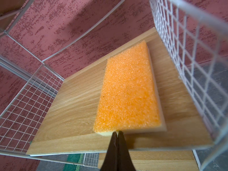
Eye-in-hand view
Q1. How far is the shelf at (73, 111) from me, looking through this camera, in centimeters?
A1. 18.7 cm

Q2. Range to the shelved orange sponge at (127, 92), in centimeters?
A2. 10.7 cm

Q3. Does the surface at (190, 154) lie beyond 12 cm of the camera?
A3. yes

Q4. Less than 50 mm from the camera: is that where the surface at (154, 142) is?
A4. no

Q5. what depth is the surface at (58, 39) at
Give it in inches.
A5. 15.0 in

